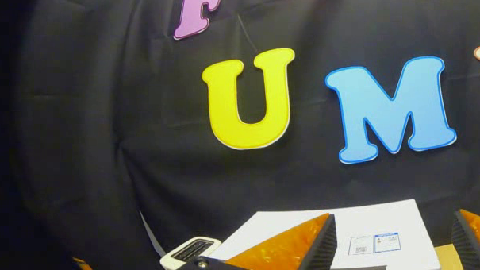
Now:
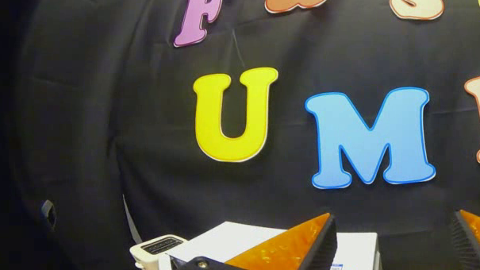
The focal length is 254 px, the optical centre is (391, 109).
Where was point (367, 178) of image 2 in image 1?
[393, 147]
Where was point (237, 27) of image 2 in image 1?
[242, 12]
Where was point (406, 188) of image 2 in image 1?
[431, 154]
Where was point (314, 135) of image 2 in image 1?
[337, 110]
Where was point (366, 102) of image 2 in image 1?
[385, 74]
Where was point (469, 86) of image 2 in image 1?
[478, 53]
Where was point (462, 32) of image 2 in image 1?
[466, 5]
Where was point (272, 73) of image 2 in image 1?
[288, 53]
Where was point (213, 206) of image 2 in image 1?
[238, 198]
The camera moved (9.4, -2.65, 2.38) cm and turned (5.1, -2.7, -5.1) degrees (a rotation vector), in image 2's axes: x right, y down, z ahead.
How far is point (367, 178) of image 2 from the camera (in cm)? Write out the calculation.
In image 1: (393, 147)
Lens distortion: too large to triangulate
Depth ~ 66.7 cm
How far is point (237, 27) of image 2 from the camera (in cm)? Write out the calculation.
In image 1: (242, 12)
Lens distortion: too large to triangulate
Depth ~ 67.9 cm
